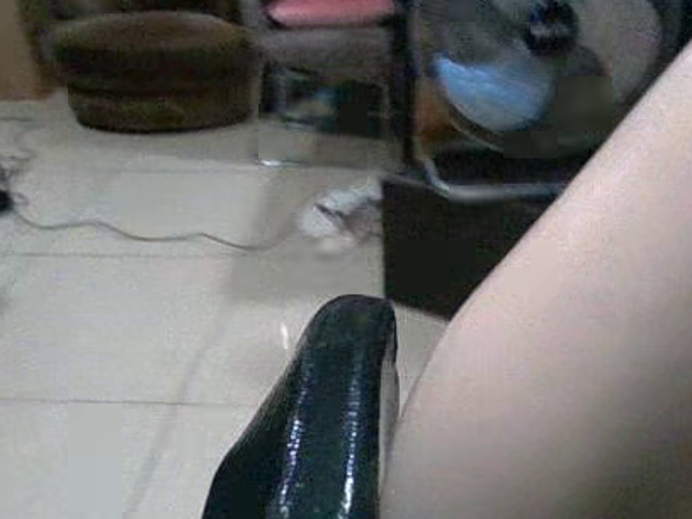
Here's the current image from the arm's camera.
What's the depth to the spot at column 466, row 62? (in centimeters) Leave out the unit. 109.6
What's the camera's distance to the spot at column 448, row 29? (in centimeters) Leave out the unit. 109.1
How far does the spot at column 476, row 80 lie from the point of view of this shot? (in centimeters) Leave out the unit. 109.5
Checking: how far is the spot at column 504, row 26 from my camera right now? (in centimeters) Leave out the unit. 105.4
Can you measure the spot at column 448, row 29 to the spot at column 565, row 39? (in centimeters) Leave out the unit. 18.5
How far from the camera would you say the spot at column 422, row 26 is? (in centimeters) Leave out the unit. 110.5
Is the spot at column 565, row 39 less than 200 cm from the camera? Yes.
